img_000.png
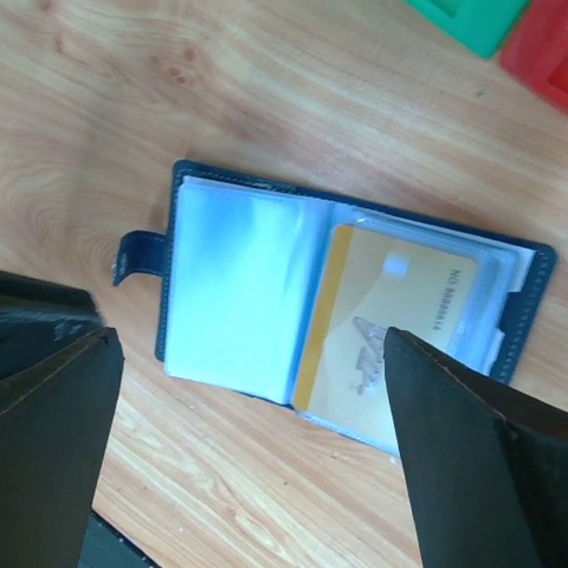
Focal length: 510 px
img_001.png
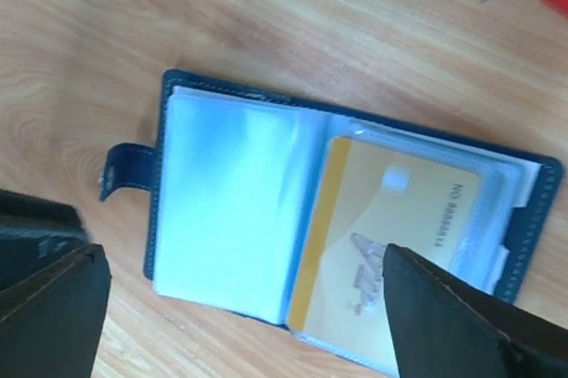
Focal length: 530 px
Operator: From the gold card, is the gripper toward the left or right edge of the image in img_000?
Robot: left
